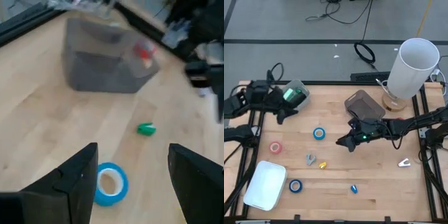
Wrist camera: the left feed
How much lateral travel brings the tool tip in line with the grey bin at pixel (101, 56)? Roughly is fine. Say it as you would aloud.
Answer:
Forty-one millimetres to the left
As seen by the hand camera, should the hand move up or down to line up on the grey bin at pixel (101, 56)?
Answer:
Up
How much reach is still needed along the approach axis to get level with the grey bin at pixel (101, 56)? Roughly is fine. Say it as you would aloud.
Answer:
Four hundred thirty-five millimetres
